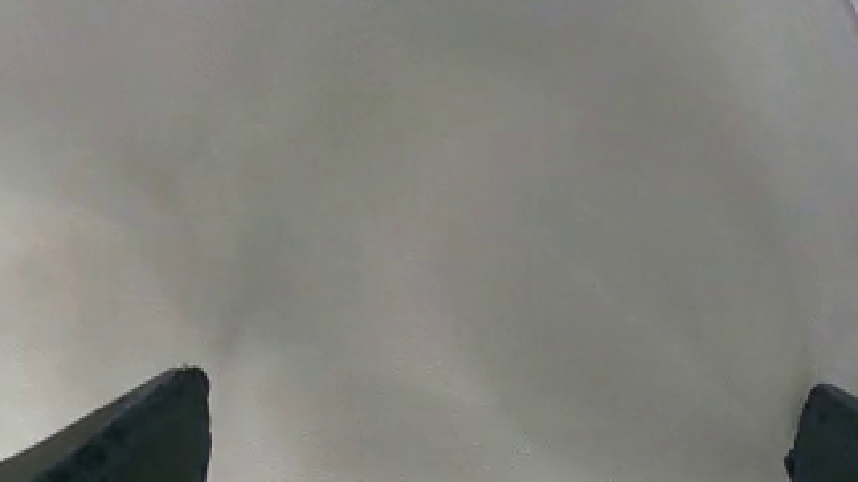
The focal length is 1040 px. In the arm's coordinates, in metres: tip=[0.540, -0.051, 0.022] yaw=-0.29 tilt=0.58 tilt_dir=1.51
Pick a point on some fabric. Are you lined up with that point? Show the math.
Fabric: pixel (340, 19)
Where the gripper would land: (498, 379)
Offset right in the picture ~ -0.021 m
Offset up in the picture ~ 0.053 m
Picture right, in the arm's axes = (cos(yaw), sin(yaw)) = (cos(-0.29), sin(-0.29)) = (0.958, -0.286)
Picture up, in the arm's axes = (-sin(yaw), cos(yaw)) = (0.286, 0.958)
Move = offset right * picture right + offset up * picture up = -0.021 * (0.958, -0.286) + 0.053 * (0.286, 0.958) = (-0.005, 0.057) m
Target = tip + move = (0.540, -0.051) + (-0.005, 0.057) = (0.535, 0.006) m
Distance to move = sqrt((-0.005)**2 + 0.057**2) = 0.057 m
Lined up (within 0.02 m)? 0.057 >= 0.02, so no
